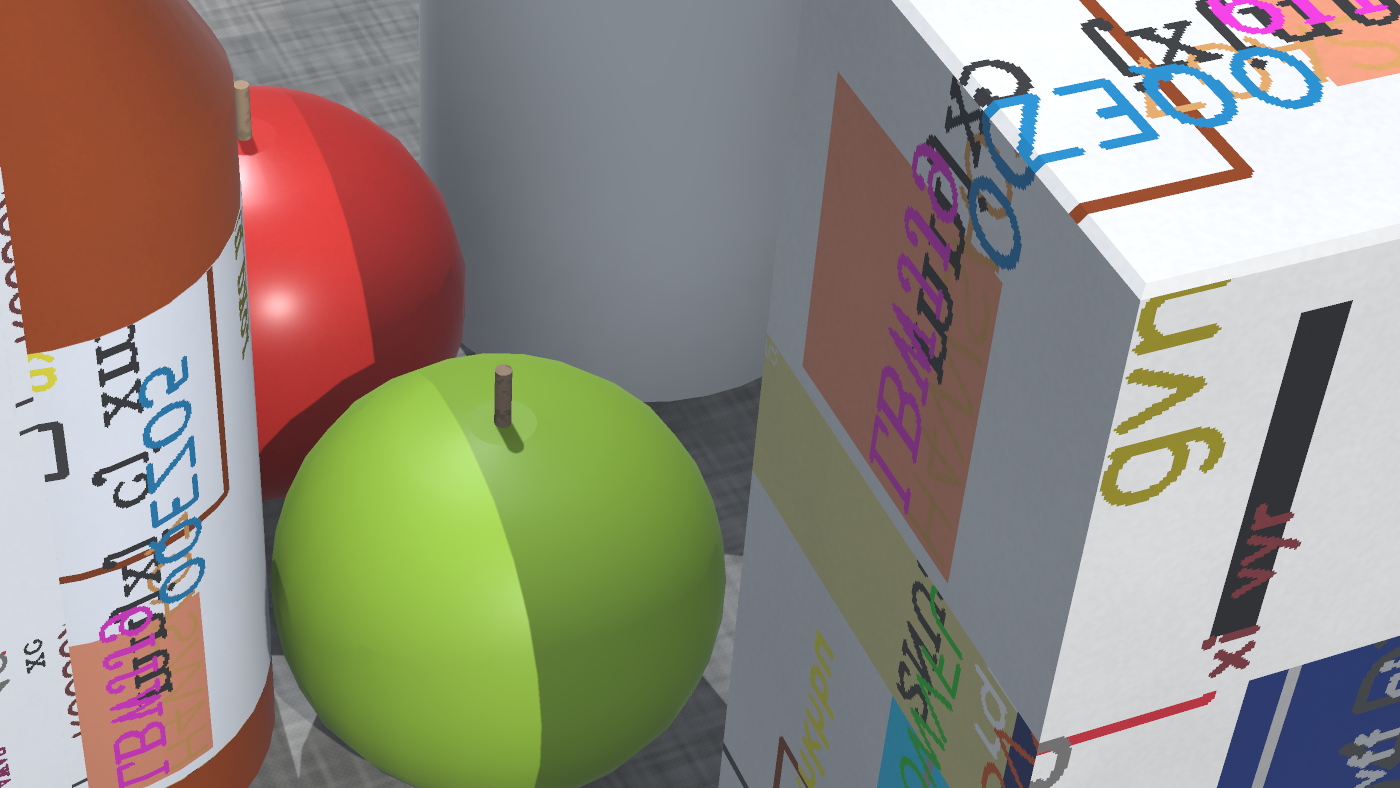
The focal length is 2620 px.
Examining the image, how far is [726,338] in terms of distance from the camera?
47.9 centimetres

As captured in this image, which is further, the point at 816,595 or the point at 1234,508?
the point at 816,595

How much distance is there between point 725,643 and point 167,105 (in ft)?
0.509

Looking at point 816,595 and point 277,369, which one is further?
point 277,369

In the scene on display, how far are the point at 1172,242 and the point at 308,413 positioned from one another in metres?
0.248

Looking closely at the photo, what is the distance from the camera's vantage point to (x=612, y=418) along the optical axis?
0.389 meters

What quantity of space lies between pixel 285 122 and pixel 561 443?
8.6 centimetres

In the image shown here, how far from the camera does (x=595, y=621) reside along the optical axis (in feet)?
1.226

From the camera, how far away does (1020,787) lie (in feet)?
0.748

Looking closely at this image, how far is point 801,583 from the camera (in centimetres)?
26.7

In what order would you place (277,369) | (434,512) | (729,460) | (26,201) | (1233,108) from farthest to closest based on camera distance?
(729,460) → (277,369) → (434,512) → (26,201) → (1233,108)

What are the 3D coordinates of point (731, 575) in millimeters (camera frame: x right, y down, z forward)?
(5, 31, 452)

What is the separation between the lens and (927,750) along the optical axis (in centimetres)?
24.6

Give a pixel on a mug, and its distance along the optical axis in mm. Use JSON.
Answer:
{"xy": [613, 179], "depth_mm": 450}

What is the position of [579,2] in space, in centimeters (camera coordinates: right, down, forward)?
(-2.0, -6.4, 42.7)

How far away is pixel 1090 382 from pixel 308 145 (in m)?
0.249

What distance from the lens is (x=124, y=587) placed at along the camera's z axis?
0.359 m

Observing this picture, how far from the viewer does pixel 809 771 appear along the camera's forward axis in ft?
0.908
